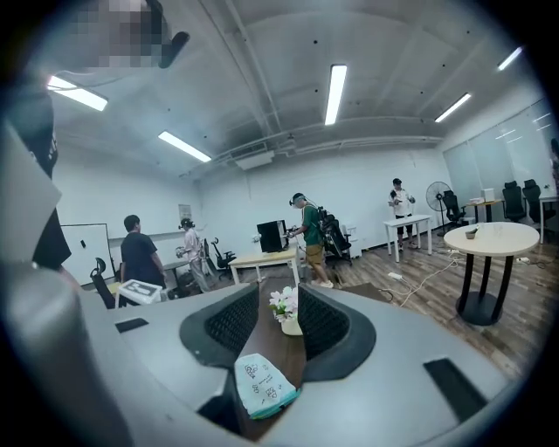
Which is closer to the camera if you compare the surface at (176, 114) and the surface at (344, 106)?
The surface at (176, 114).

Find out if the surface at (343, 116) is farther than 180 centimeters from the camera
Yes.

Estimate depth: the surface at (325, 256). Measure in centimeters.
306 centimeters.

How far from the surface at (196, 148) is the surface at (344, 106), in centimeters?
353 centimeters.

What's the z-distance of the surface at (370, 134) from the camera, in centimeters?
289 centimeters.

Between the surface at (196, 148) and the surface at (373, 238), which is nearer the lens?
The surface at (196, 148).

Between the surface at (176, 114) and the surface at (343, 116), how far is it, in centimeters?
390 centimeters.

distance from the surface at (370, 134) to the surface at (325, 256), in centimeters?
362 centimeters.

